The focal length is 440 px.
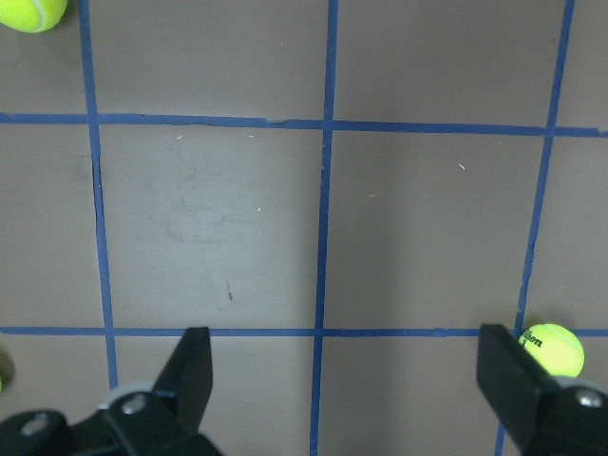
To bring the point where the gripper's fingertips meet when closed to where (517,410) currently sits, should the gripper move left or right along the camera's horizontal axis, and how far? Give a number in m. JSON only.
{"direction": "right", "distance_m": 0.042}

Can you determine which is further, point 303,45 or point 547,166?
point 547,166

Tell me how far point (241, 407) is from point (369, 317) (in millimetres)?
191

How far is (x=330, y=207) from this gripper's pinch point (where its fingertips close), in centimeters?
33.4

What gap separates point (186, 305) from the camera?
1.661 ft

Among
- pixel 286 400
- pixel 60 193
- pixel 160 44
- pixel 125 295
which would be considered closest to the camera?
pixel 160 44

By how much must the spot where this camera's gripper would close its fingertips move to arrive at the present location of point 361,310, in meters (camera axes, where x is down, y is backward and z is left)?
(0.059, -0.361, -0.047)

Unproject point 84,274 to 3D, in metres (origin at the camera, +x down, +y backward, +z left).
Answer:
(0.053, -0.491, 0.252)

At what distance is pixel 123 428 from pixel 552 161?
0.513 metres

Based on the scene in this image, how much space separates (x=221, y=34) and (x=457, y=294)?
38.4cm

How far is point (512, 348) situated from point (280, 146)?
37.5cm

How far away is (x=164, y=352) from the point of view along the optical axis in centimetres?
51.9

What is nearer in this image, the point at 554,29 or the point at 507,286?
the point at 554,29

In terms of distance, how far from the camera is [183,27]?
435mm

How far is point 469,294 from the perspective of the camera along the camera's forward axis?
0.522 meters

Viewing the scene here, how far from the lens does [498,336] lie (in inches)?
5.15

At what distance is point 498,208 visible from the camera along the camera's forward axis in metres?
0.498

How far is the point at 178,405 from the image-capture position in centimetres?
11.1

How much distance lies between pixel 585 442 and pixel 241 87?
429mm

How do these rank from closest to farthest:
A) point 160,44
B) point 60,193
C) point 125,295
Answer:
point 160,44
point 60,193
point 125,295

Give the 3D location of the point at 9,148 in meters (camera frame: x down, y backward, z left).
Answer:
(-0.080, -0.454, 0.311)

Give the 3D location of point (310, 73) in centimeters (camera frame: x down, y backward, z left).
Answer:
(-15.6, -45.2, 0.2)

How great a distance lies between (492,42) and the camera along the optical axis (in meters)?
0.454

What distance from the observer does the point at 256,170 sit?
18.63 inches

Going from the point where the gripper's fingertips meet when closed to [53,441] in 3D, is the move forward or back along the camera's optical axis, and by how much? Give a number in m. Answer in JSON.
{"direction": "back", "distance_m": 0.069}

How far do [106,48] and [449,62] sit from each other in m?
0.344

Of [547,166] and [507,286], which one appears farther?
[507,286]
